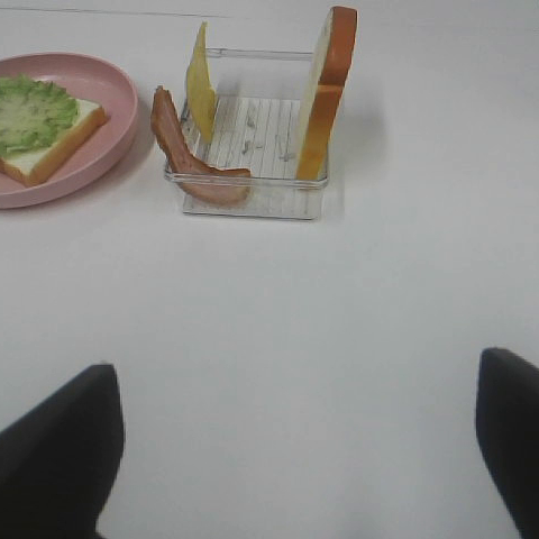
Move the end effector until it points at the bread at (334, 47) — how far in each direction, sideways and vertical in m? Reply in plain English.
Translate 0.039 meters to the right and 0.063 meters up.
With 0.2 meters more along my pointing direction, would I still be short of the bread at (334, 47)? Answer yes or no.
yes
